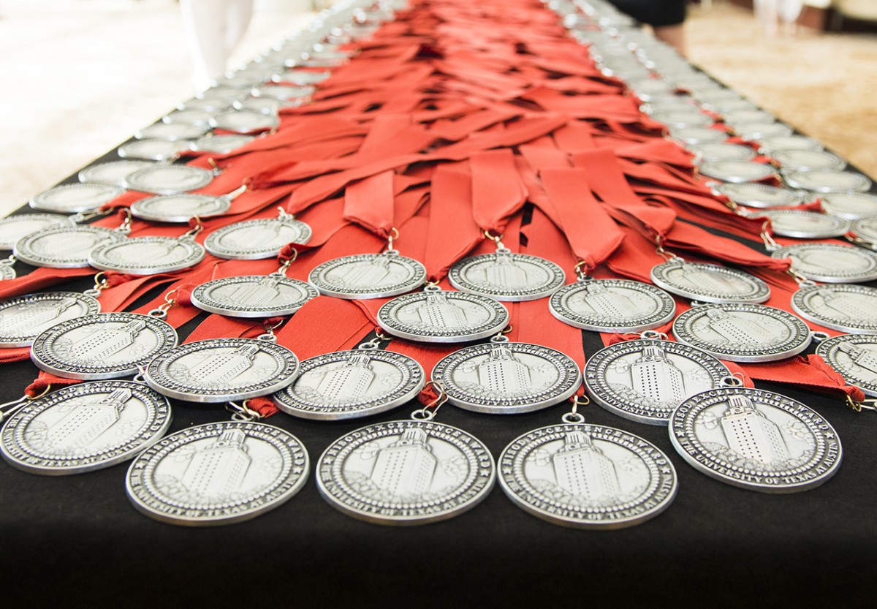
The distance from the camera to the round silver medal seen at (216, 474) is 42.7 cm.
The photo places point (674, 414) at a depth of 45.9 cm.
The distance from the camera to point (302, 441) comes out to 44.9 cm.
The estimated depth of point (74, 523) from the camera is 41.0 cm.
